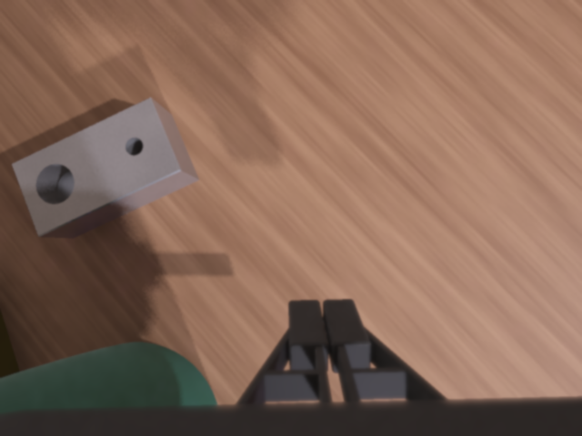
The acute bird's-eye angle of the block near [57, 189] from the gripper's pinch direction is 23°.
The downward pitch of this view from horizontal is 83°.
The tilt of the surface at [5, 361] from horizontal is 90°.
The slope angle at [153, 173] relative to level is 0°.
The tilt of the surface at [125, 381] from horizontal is 86°.
